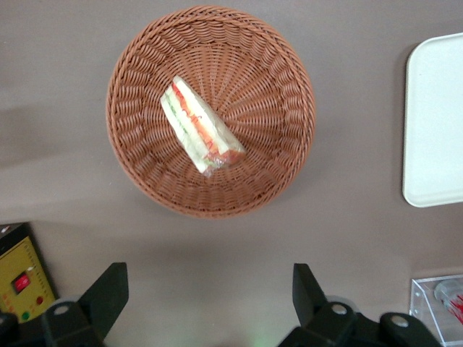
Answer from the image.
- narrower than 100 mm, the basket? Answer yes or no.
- No.
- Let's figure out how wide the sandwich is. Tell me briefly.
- The physical width of the sandwich comes out to 57 mm.
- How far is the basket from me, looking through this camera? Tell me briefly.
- The basket has a depth from the camera of 397 mm.
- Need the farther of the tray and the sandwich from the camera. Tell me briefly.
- Comparing the sandwich and the tray, the more distant object is the tray.
